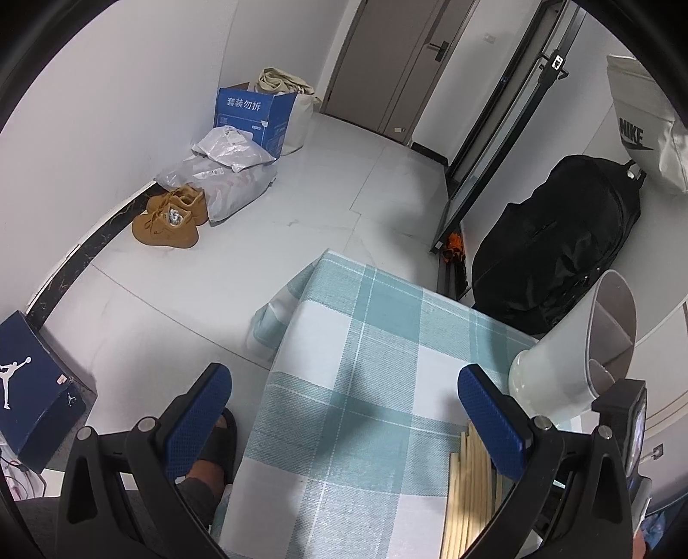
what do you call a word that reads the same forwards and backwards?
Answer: it's called a palindrome.
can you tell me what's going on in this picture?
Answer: a gripper with blue pads is held over a table with a checked cloth, in a room with a white tiled floor, shoes, bags and boxes by the wall and a grey door at the back.
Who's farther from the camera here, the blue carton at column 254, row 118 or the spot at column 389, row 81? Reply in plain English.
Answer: The spot at column 389, row 81 is further away.
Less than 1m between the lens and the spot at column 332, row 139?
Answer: No.
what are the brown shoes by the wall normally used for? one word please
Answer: walking
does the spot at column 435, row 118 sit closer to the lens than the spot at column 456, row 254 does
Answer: No.
